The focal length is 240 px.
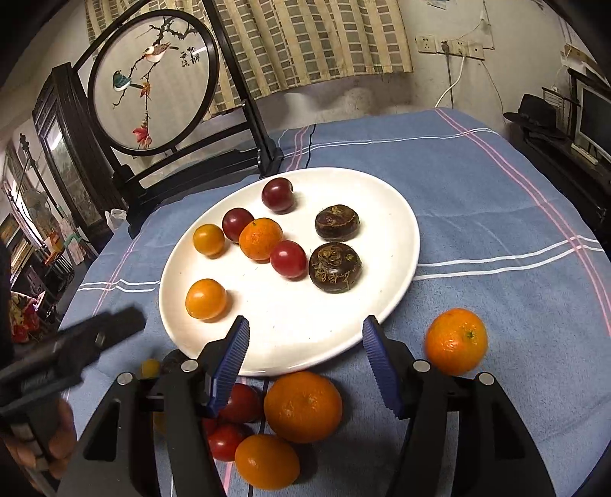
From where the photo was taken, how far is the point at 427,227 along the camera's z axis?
214 mm

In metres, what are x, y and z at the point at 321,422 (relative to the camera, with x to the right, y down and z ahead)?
(0.008, 0.086, 0.103)

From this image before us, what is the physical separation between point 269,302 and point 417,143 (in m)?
0.36

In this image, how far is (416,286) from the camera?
176 mm

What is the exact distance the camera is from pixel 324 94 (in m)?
0.83

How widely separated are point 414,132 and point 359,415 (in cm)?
47.1

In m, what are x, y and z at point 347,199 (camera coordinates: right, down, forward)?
(0.046, -0.069, 0.260)

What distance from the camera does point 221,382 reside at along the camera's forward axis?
0.07 meters

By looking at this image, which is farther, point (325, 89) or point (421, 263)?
point (325, 89)

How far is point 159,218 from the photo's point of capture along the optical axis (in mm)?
411

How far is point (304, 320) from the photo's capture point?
0.583 feet

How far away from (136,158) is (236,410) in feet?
5.06

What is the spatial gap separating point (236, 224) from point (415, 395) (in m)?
0.23

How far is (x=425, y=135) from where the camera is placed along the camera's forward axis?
36.1 centimetres

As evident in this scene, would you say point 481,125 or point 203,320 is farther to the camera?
point 481,125

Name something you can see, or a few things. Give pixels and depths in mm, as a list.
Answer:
- white plate [290,344]: 165 mm
- lone orange [456,342]: 111 mm

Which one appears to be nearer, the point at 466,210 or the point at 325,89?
the point at 466,210

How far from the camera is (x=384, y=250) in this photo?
19.9cm
